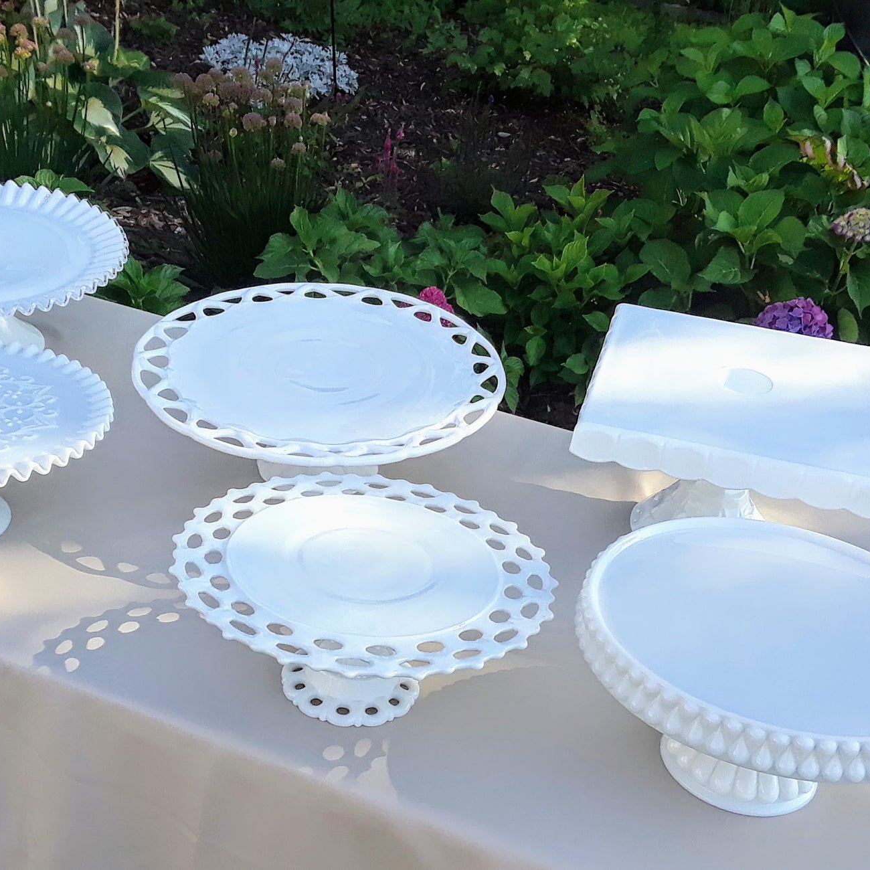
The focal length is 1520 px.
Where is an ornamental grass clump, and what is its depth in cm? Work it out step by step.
Location: (248, 163)
Edge pixels: (226, 284), (268, 59)
Size in the image = √((268 − 226)² + (284 − 59)²) = 229 px
True size ≈ 33.0 cm
Depth = focal length × true size / size in the image = 1520 × 33.0 / 229 = 219.0 cm
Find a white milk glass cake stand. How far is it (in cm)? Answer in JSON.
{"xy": [777, 660], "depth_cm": 102.6}
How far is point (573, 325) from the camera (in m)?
2.163
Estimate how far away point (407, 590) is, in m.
1.102
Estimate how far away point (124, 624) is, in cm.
116.0
